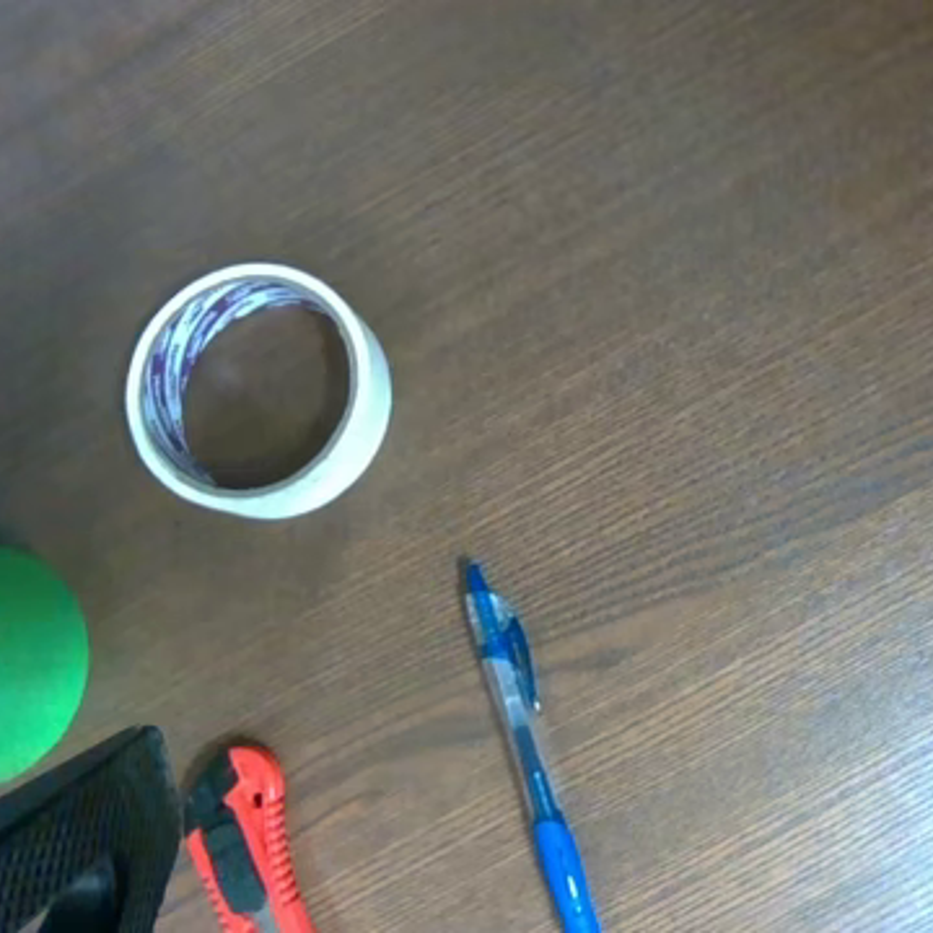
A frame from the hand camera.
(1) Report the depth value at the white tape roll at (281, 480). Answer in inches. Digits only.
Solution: 11.4
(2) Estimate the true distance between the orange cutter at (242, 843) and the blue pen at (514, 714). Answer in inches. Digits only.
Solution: 4.0
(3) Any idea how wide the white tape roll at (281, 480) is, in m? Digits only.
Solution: 0.090
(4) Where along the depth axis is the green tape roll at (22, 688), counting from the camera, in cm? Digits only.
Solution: 27.6
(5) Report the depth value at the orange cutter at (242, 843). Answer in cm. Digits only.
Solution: 28.2
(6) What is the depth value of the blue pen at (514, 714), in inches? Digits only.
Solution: 11.3
